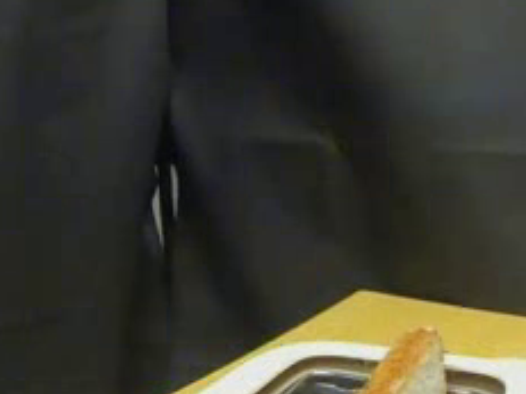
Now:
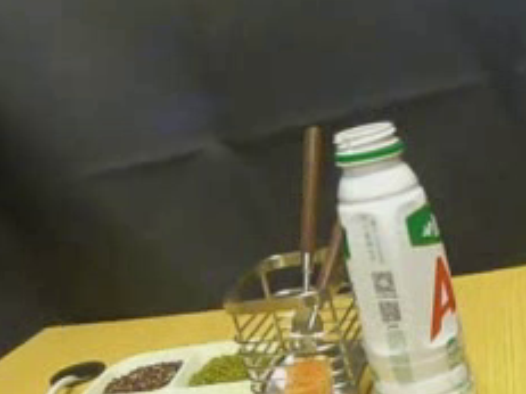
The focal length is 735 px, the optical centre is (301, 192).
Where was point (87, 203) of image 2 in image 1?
[451, 182]
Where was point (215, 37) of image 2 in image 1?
out of view
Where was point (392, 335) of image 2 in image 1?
out of view
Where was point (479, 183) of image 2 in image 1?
out of view
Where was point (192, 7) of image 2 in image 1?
out of view
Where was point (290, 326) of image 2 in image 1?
out of view
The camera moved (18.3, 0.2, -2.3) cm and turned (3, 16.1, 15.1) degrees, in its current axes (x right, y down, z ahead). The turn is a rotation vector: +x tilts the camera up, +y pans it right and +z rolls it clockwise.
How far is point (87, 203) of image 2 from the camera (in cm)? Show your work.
Match in image 1: (451, 182)
Lens distortion: too large to triangulate
Estimated depth ≈ 82.2 cm
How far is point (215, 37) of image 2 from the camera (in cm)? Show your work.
Match in image 1: out of view, so can't triangulate
Estimated depth ≈ 77.6 cm
